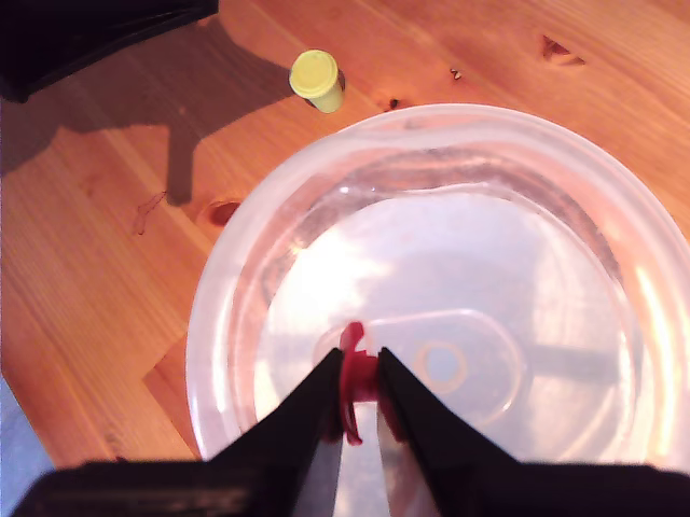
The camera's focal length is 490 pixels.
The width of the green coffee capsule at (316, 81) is 3.6 cm.
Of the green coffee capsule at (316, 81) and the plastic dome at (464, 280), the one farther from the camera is the green coffee capsule.
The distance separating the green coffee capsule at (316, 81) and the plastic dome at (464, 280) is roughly 16.7 cm.
